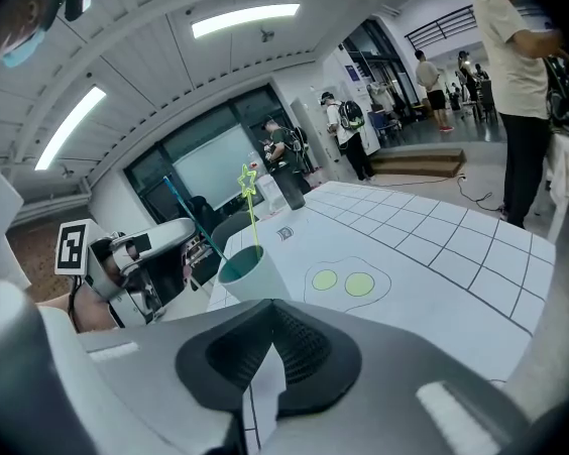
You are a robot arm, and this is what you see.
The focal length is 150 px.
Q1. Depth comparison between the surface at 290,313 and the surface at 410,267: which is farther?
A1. the surface at 410,267

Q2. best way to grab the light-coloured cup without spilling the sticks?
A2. Grip its sides gently, keep it upright

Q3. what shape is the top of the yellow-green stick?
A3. A star

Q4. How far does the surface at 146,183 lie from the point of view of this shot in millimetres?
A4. 2437 millimeters

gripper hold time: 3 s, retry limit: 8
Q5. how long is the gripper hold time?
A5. 3 s

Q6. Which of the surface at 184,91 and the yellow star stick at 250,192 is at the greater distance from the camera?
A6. the surface at 184,91

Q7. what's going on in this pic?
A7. A gripper faces a white grid-patterned table with a cup holding thin sticks, while several people stand around the room behind it.

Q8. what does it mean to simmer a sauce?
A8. Cook it just below boiling

